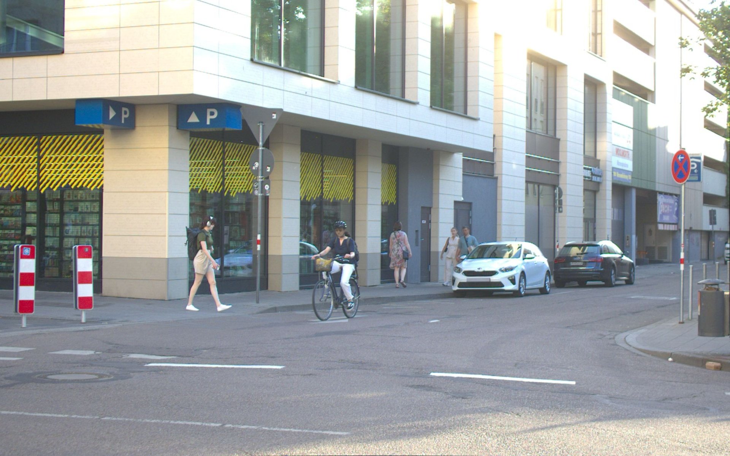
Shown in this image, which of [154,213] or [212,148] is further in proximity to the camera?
[212,148]

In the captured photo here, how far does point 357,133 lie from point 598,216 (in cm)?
3010

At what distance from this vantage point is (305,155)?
30218 mm

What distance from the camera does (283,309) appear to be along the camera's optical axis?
84.2 ft

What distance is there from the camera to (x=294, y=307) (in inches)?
1062

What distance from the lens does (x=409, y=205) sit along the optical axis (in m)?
37.0

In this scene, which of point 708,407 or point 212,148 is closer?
point 708,407

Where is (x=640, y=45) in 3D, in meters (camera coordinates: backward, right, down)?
(-66.70, 14.22, -9.04)

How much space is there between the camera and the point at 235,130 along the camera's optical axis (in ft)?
82.5

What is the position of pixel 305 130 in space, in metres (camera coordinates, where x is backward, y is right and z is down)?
(-29.47, -1.28, -2.09)

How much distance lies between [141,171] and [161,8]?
11.3 ft

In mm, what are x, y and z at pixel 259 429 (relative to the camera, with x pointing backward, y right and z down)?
(-10049, -792, 1578)

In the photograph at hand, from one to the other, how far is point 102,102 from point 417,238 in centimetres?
1429

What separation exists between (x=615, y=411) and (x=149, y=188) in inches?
601

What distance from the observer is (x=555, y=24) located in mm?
52007

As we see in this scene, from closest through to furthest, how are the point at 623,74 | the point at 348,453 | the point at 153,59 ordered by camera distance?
the point at 348,453
the point at 153,59
the point at 623,74

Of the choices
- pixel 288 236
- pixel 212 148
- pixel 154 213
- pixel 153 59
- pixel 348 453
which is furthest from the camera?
pixel 288 236

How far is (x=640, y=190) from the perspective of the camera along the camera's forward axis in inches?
2477

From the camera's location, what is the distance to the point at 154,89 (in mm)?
24034

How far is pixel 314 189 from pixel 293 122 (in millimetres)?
5935

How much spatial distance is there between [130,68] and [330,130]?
6.35 m

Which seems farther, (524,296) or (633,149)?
(633,149)

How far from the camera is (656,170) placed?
66040 mm
